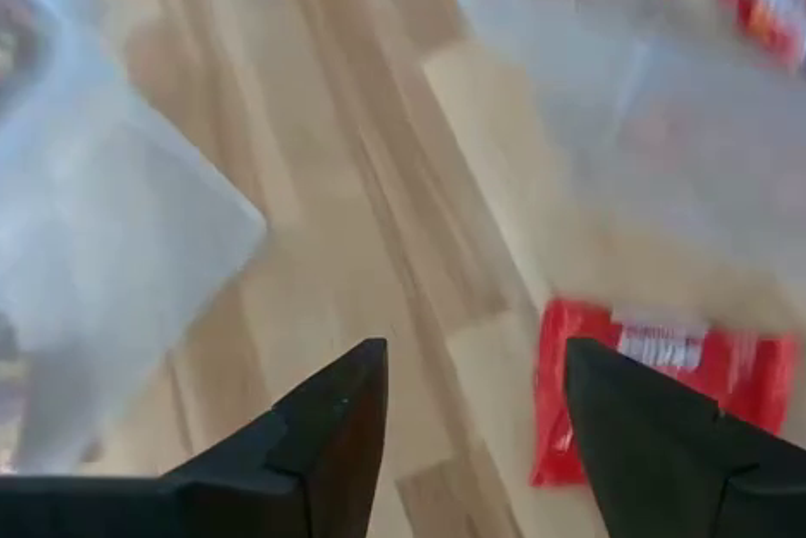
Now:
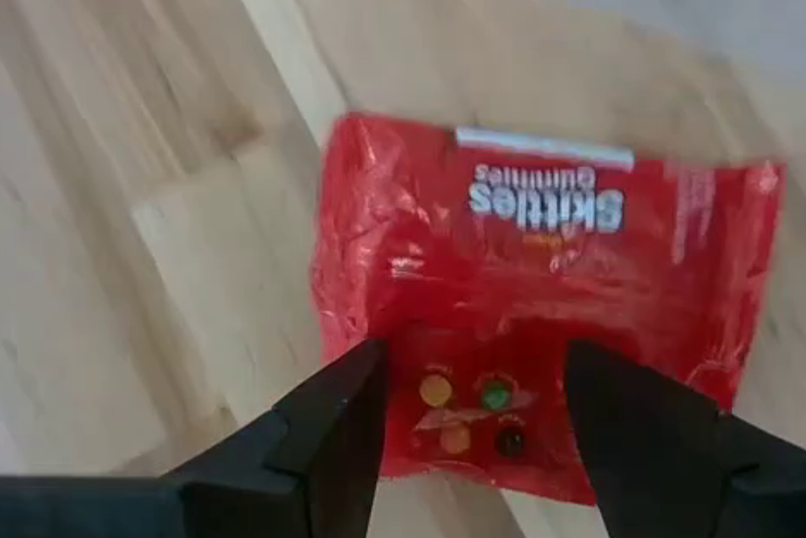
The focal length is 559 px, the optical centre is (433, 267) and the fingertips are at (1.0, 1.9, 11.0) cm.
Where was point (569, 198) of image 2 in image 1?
[671, 349]
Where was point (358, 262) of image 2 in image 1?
[560, 373]
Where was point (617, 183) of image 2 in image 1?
[697, 344]
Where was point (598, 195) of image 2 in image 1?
[688, 349]
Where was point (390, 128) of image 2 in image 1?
[577, 307]
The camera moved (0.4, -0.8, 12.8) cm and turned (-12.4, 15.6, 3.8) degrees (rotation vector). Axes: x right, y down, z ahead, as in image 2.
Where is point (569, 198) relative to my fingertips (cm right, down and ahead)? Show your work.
Same point in image 1: (671, 349)
Lens distortion: small
Corrected for the turn = (671, 349) rotated by (12.4, -15.6, -3.8) degrees = (506, 215)
Shift in x = 506 - 569 = -63 px
Pixels from centre = 506 - 433 = 73 px
Depth = (focal length · move right - pixels from centre · move ahead) / shift = (559 · 0.4 - 73 · 12.8) / (-63) = (223.6 - 934.4) / (-63) = -710.8 / (-63) = 11.3 cm
Right of the camera = (x - centre x) · depth / focal length = (569 - 433) · 11.3 / 559 = 2.7 cm
Down from the camera = (y - centre y) · depth / focal length = (198 - 267) · 11.3 / 559 = -1.4 cm
From the fingertips = (right, down, depth) - fingertips = (2.7, -1.4, 11.3) - (1.0, 1.9, 11.0) = (1.7, -3.3, 0.3) cm
Would closing now pinch that exact spot? no
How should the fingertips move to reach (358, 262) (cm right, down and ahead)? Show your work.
Same point in image 1: (560, 373)
Lens distortion: small
Corrected for the turn = (560, 373) rotated by (12.4, -15.6, -3.8) degrees = (407, 246)
Shift in x = 407 - 358 = 49 px
Pixels from centre = 407 - 433 = -26 px
Depth = (focal length · move right - pixels from centre · move ahead) / shift = (559 · 0.4 - (-26) · 12.8) / 49 = (223.6 - (-332.8)) / 49 = 556.4 / 49 = 11.4 cm
Right of the camera = (x - centre x) · depth / focal length = (358 - 433) · 11.4 / 559 = -1.5 cm
Down from the camera = (y - centre y) · depth / focal length = (262 - 267) · 11.4 / 559 = -0.1 cm
From the fingertips = (right, down, depth) - fingertips = (-1.5, -0.1, 11.4) - (1.0, 1.9, 11.0) = (-2.5, -2.0, 0.4) cm
Would closing now pinch that exact spot? maybe
